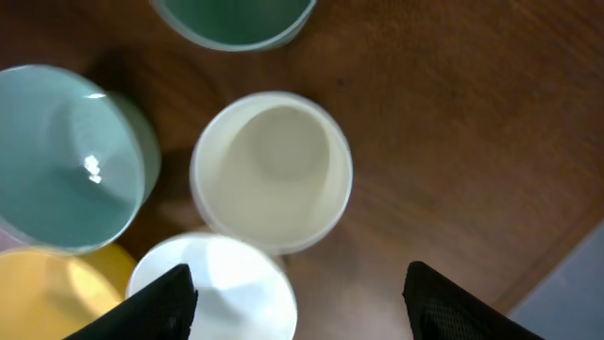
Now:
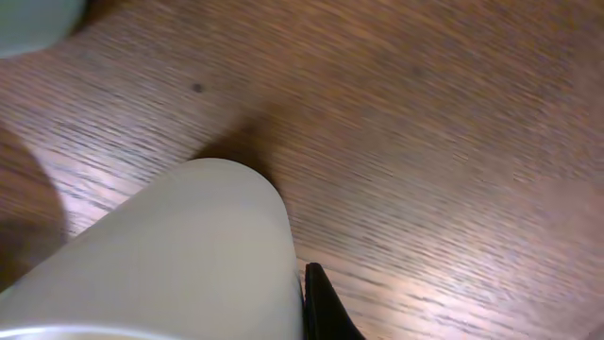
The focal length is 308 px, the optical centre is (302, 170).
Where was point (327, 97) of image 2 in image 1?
[409, 102]
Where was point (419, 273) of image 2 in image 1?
[440, 213]
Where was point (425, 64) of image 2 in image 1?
[459, 93]
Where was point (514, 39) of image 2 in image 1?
[501, 88]
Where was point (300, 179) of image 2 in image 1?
[385, 144]
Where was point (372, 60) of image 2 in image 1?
[435, 87]
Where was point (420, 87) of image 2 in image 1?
[456, 104]
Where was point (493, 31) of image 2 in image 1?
[492, 83]
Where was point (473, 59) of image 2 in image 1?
[482, 94]
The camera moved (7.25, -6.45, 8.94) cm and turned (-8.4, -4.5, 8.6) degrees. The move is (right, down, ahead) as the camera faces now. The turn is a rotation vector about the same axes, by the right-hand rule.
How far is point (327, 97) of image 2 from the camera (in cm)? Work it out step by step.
Match in image 1: (409, 102)
Lens distortion: small
Without the rotation = (409, 102) rotated by (8.4, 4.5, -8.6) degrees = (427, 31)
Parallax in x = 427 - 327 = 100 px
Pixels from centre = 427 - 302 = 125 px
Depth = (focal length * move right - pixels from centre * move ahead) / parallax = (308 * 7.25 - 125 * 8.94) / 100 = (2233 - 1117.5) / 100 = 1115.5 / 100 = 11.2 cm
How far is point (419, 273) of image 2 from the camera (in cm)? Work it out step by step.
Match in image 1: (440, 213)
Lens distortion: small
Without the rotation = (440, 213) rotated by (8.4, 4.5, -8.6) degrees = (471, 145)
Parallax in y = 145 - 273 = -128 px
Pixels from centre = 145 - 170 = -25 px
Depth = (focal length * move down - pixels from centre * move ahead) / parallax = (308 * (-6.45) - (-25) * 8.94) / (-128) = (-1986.6 - (-223.5)) / (-128) = -1763.1 / (-128) = 13.8 cm
